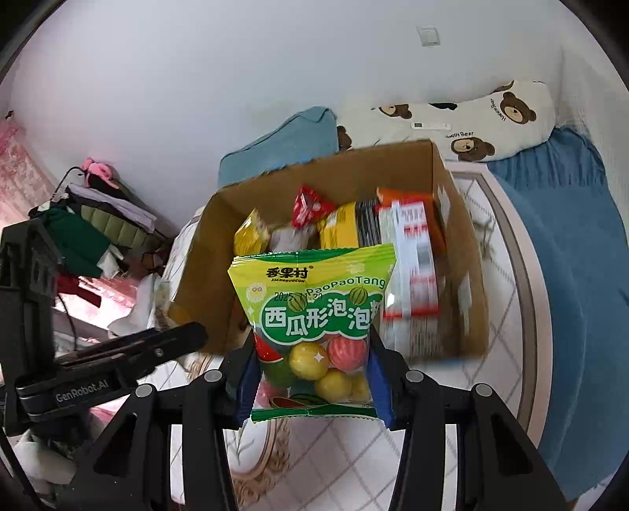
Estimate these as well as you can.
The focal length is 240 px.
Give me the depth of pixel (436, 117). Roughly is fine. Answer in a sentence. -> The distance between the lens and pixel (436, 117) is 76 centimeters.
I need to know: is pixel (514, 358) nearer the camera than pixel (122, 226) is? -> yes
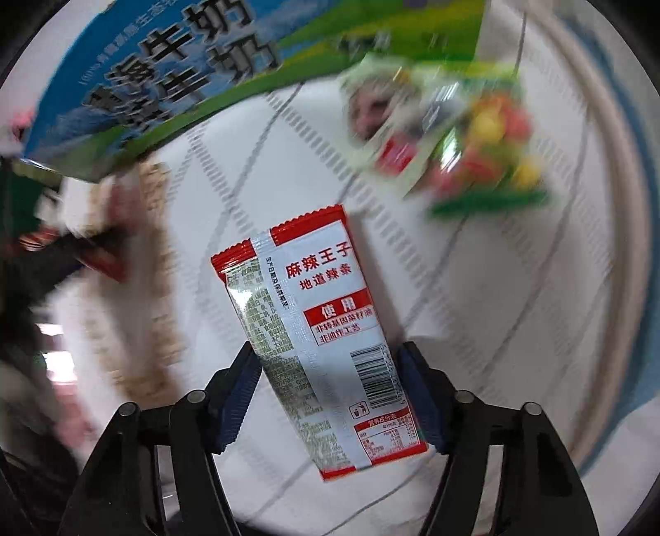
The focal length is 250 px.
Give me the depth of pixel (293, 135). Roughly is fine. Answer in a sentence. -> The distance between the lens and pixel (293, 135) is 10 centimeters.
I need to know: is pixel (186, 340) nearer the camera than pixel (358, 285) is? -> no
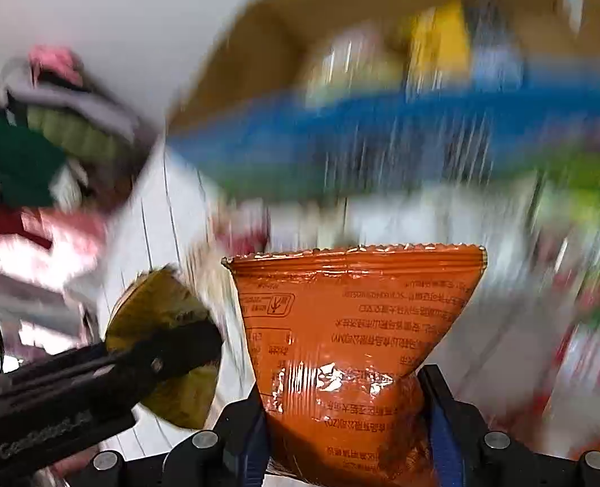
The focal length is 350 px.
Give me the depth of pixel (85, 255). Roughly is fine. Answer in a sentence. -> The distance between the lens and pixel (85, 255) is 203 centimeters.
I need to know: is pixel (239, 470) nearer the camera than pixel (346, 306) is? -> yes
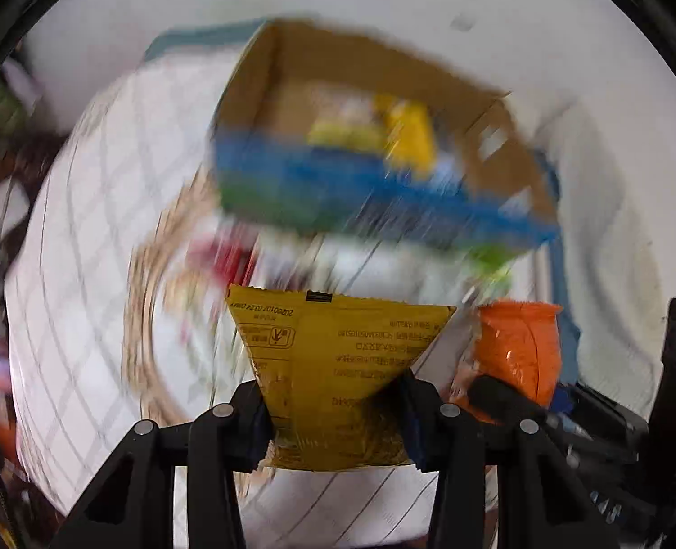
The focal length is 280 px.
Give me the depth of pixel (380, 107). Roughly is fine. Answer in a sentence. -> The distance between the lens and pixel (380, 107) is 34 centimeters.
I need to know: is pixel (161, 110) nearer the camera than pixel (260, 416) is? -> no
